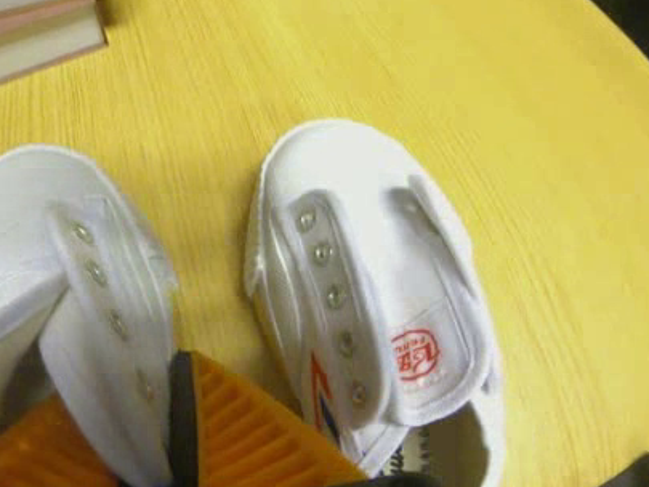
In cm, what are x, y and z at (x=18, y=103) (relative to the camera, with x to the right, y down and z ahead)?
(-17.8, -9.2, 25.9)

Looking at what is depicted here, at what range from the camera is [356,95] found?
0.28 metres

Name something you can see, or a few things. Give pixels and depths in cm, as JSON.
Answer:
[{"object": "yellow wooden table", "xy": [564, 82], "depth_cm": 30.9}]

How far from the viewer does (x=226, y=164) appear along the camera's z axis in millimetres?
256

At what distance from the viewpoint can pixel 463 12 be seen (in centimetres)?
32.9

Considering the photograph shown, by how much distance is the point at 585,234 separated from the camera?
0.26 metres

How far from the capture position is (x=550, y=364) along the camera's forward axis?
0.739ft

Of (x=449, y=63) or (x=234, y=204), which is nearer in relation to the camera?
(x=234, y=204)

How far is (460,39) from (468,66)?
1.13 inches

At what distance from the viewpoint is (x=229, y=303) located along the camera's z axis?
225mm

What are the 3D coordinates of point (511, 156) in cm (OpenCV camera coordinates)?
(10.6, -4.9, 27.6)

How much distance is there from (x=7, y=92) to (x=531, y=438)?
0.36 meters

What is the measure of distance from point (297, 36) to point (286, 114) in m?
0.07

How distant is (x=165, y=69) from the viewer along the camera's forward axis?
28.1 cm

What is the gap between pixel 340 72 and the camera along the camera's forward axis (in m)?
0.29

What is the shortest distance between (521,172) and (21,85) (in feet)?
0.98

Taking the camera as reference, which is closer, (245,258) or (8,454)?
(8,454)
